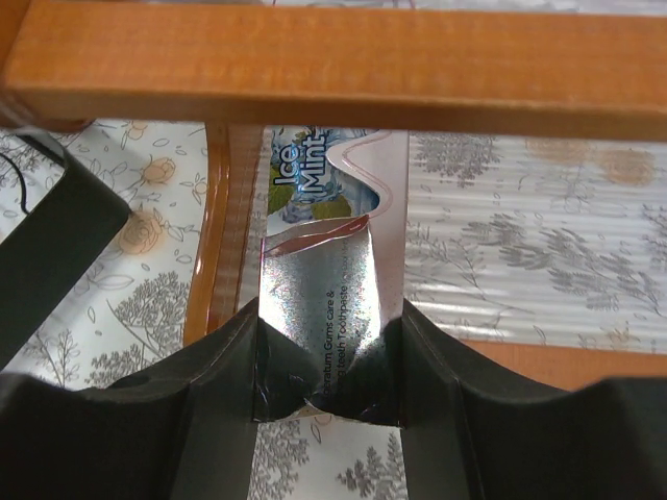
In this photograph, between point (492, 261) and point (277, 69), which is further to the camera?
point (492, 261)

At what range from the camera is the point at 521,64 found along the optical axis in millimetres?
66

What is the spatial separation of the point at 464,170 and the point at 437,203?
27mm

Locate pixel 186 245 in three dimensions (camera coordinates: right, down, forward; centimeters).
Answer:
(-8.3, -0.5, 23.0)

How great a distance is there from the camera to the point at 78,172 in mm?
173

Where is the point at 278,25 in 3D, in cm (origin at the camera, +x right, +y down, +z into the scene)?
(-0.9, -3.9, 7.0)

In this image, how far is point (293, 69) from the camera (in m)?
0.067

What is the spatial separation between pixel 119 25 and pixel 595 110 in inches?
3.18

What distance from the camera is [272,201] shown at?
130 millimetres

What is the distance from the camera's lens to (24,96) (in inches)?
2.75

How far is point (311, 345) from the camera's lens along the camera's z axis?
12.0 cm

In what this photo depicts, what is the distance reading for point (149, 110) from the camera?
7.1 centimetres

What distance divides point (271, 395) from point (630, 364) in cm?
16.2

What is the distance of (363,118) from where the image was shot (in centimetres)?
7.0

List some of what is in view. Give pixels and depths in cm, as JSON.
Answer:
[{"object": "shelf rail", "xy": [334, 68], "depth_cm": 6.7}]

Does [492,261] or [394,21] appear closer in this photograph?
[394,21]

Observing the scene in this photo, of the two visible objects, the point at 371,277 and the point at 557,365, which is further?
the point at 557,365

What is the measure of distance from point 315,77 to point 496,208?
187 mm
